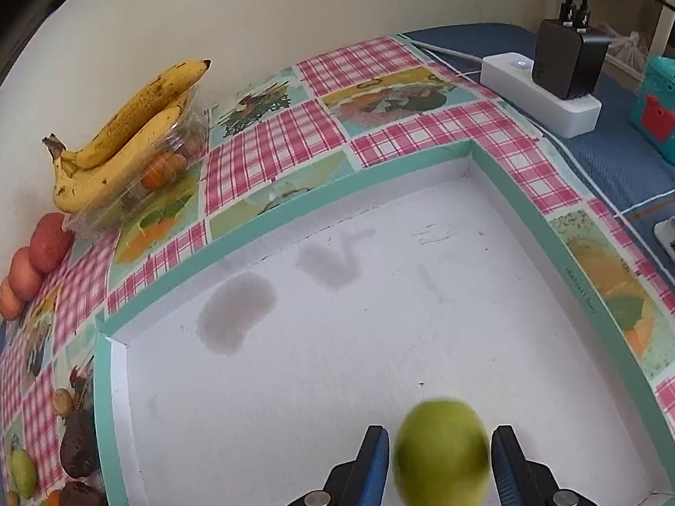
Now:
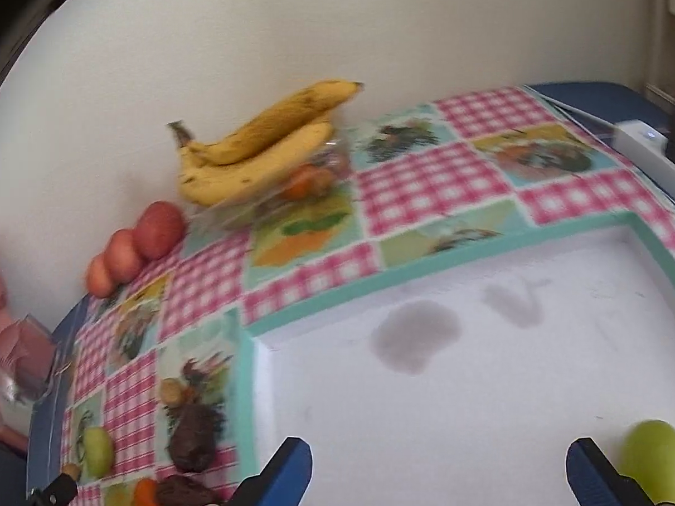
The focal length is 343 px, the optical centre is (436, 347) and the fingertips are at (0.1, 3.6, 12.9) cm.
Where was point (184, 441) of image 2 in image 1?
[69, 449]
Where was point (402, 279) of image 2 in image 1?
[221, 254]
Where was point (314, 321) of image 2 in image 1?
[155, 312]
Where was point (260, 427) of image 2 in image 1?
[119, 425]
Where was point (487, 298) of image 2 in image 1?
[301, 261]
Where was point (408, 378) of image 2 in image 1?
[227, 359]
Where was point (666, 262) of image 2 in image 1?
[513, 193]
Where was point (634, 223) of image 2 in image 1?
[475, 154]
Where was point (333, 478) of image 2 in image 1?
[175, 470]
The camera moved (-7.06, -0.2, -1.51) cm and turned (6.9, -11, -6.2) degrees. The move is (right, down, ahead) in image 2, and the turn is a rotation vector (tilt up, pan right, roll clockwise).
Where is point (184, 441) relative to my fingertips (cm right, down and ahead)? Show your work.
In image 1: (69, 449)
Lens distortion: too large to triangulate
Depth by eye ≈ 18.2 cm
Right of the camera ≈ -17.3 cm
Down from the camera ≈ 6.5 cm
Offset = (right, down, depth) − fingertips = (-17.3, 6.5, 18.2) − (0.1, 3.6, 12.9) = (-17.4, 2.9, 5.3) cm
Would the fingertips close on that exact spot? no
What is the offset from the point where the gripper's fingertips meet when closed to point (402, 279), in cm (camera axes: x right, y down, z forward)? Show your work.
In image 1: (221, 254)
Lens distortion: too large to triangulate
Depth by eye ≈ 21.7 cm
Right of the camera = (x − centre x) × depth / focal length = (402 − 436) × 21.7 / 343 = -2.2 cm
Down from the camera = (y − centre y) × depth / focal length = (279 − 347) × 21.7 / 343 = -4.3 cm
Offset = (right, down, depth) − fingertips = (-2.2, -4.3, 21.7) − (0.1, 3.6, 12.9) = (-2.3, -7.9, 8.8) cm
Would the fingertips close on that exact spot? no
